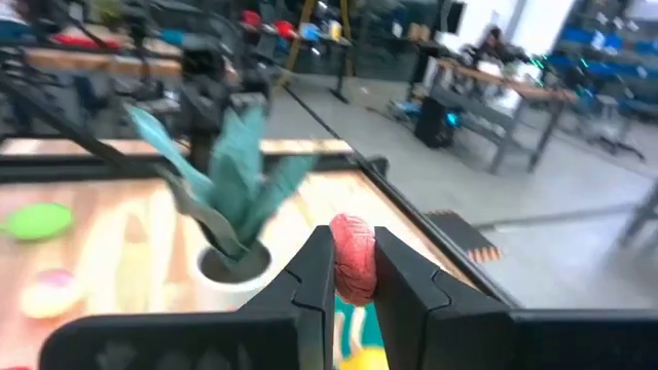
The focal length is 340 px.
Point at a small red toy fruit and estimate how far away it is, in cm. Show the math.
Pixel: (353, 269)
Edges: (351, 216), (359, 306)
Span in pixels = √((359 - 351)² + (306 - 216)²) = 90 px
Actual span ≈ 2.6 cm
Distance = focal length × actual span / span in pixels = 340 × 2.6 / 90 = 9.8 cm
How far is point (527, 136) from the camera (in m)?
3.509
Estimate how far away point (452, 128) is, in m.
3.236
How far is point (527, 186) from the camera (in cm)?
288.7
